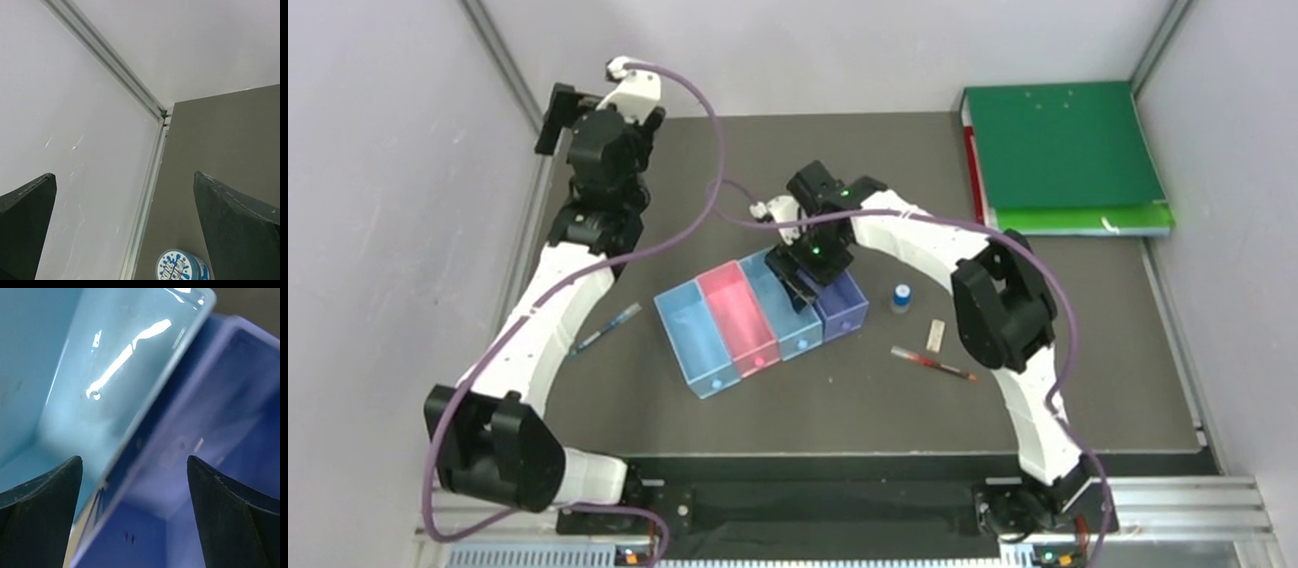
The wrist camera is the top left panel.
**Question:** Are my fingertips within 60 cm of the round blue-and-white tape roll at (x=183, y=272)? Return a boolean.
**Answer:** True

